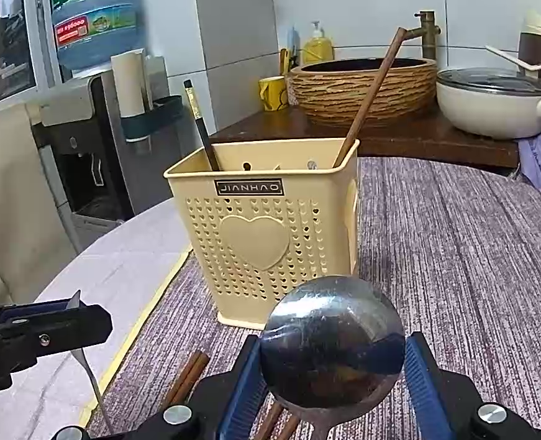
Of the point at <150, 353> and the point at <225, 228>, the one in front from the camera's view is the point at <225, 228>.
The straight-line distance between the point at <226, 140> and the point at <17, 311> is 87.3cm.
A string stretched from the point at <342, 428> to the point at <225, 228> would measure 17.0cm.
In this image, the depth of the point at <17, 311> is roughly 16.7cm.
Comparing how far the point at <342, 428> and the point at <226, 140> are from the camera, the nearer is the point at <342, 428>.
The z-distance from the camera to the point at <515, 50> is 89.2cm.
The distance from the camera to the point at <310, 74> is 84.9cm.
